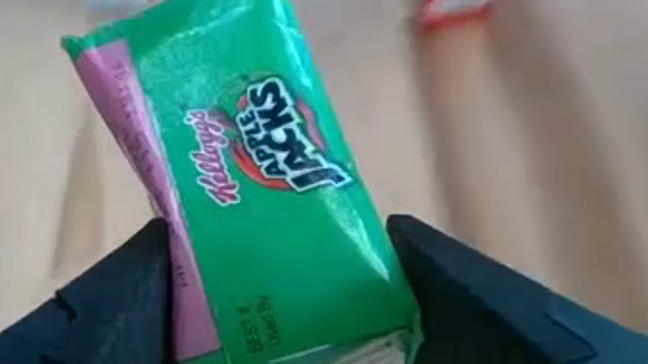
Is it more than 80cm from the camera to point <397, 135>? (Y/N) N
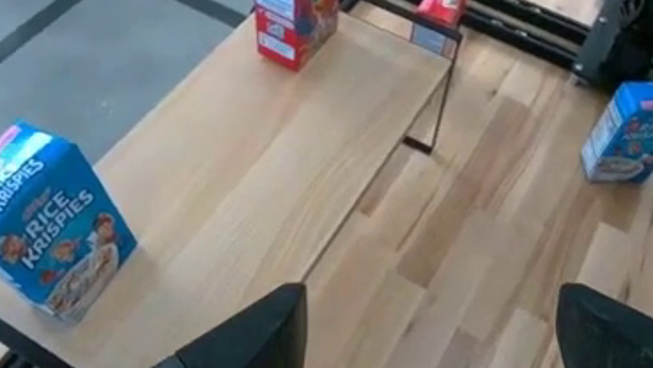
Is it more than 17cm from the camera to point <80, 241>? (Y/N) Y
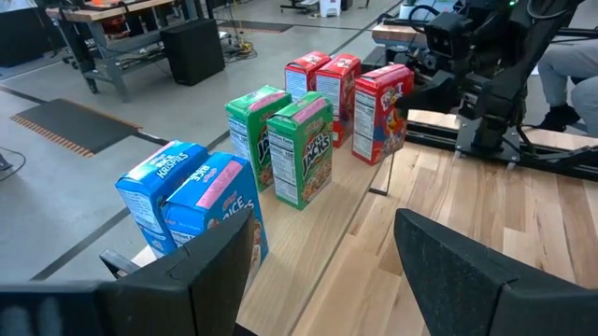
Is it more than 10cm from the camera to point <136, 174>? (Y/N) Y
